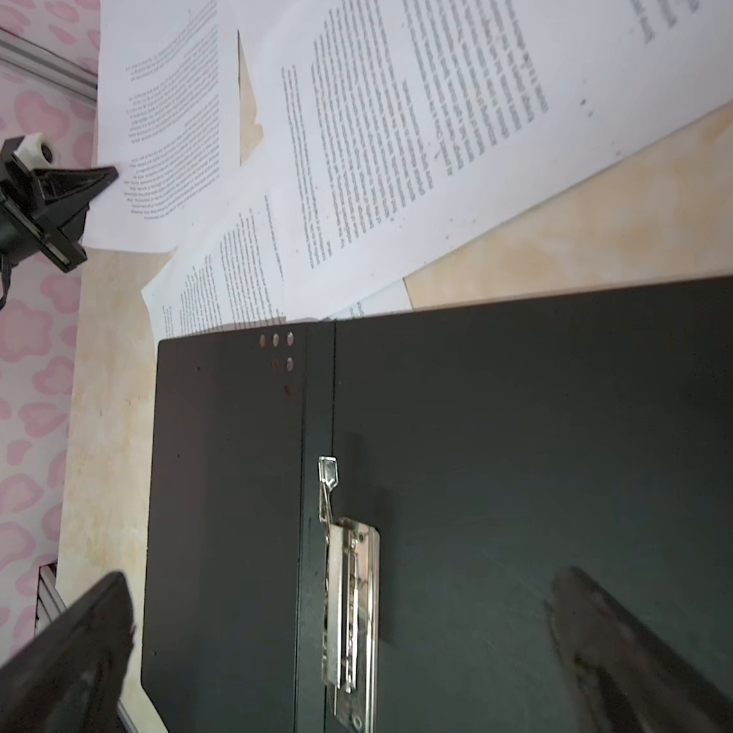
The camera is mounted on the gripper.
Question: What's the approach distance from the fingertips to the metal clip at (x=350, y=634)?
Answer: Roughly 78 millimeters ahead of the tips.

